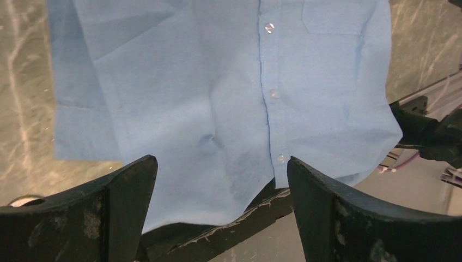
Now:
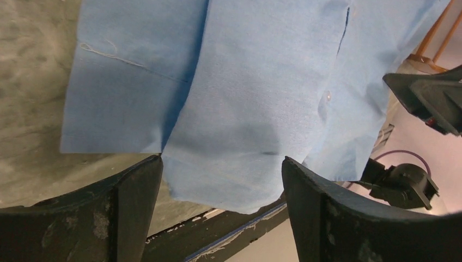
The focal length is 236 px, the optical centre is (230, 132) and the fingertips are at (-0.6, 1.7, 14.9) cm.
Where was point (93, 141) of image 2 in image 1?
[81, 152]
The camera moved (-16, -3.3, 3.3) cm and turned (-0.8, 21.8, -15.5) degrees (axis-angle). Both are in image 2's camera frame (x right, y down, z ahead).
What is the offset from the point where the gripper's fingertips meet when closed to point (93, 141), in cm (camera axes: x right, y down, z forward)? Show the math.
Same point in image 1: (81, 152)
Lens distortion: small
Without the rotation = (81, 152) rotated by (0.8, -21.8, 15.5) degrees = (-94, 83)
Shift in x = -94 - 93 = -187 px
Pixels from centre = -94 - 230 = -324 px
Depth = (focal length * move right - pixels from centre * move ahead) / shift = (236 * (-16) - (-324) * 3.3) / (-187) = (-3776 - (-1069.2)) / (-187) = -2706.8 / (-187) = 14.5 cm
Right of the camera = (x - centre x) * depth / focal length = (93 - 230) * 14.5 / 236 = -8.4 cm
Down from the camera = (y - centre y) * depth / focal length = (141 - 132) * 14.5 / 236 = 0.6 cm
From the fingertips = (right, down, depth) - fingertips = (-8.4, 0.6, 14.5) - (-0.6, 1.7, 14.9) = (-7.8, -1.1, -0.4) cm
Between the fingers? no
